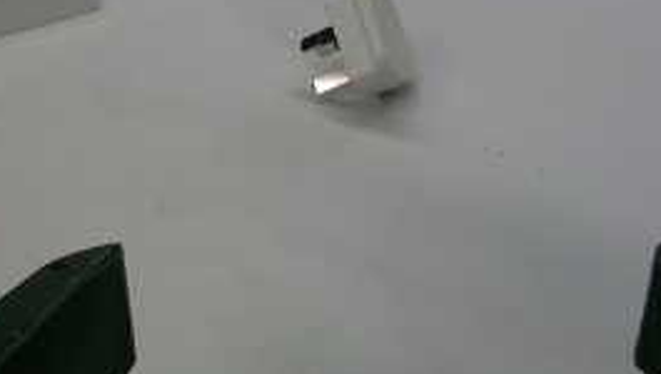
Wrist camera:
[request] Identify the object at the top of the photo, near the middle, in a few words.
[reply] A white power plug
[request] Give me the range from the camera to the point at (337, 287). I need it in centimetres.
[reply] 15.3 centimetres.
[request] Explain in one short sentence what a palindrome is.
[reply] A palindrome is a word or phrase that reads the same forwards and backwards.
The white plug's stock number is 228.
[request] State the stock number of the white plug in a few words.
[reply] 228
[request] Checking: how far is the plug at (365, 46) from my camera right now, in centimetres?
[reply] 18.7 centimetres.
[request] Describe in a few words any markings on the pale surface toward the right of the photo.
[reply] A few small dark specks
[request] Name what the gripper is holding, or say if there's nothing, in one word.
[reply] Nothing
